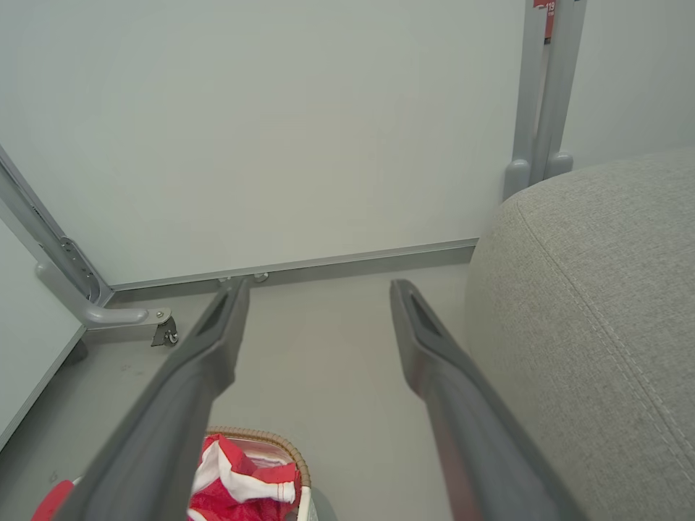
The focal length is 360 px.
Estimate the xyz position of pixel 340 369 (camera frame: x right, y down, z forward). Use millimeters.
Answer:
(-13, 198, 647)

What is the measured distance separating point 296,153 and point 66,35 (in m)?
0.414

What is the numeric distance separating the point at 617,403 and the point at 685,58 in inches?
23.86

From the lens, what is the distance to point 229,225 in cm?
73.1

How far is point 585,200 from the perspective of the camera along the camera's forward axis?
34.4cm

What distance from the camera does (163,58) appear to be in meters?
0.531

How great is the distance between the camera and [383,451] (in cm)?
52.7

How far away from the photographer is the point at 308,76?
56.0cm

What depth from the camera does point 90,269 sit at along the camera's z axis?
31.33 inches

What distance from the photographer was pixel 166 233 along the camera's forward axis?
74.1cm

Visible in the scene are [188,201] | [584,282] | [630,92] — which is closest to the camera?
[584,282]

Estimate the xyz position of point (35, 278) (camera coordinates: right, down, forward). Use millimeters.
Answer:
(-619, 37, 628)

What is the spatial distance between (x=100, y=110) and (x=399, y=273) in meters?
0.675

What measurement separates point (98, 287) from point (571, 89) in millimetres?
1055

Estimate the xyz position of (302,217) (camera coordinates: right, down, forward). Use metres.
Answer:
(-0.093, -0.088, 0.721)

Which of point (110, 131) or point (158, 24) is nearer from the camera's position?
point (158, 24)

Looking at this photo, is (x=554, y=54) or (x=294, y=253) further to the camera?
(x=294, y=253)

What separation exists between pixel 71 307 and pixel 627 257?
2.967ft

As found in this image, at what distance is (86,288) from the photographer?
801 millimetres

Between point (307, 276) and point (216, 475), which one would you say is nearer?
point (216, 475)

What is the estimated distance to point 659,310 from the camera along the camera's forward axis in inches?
9.60

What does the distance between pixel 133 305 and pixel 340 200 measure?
0.636 meters

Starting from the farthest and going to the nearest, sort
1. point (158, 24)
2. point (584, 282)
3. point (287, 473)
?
point (158, 24) → point (287, 473) → point (584, 282)
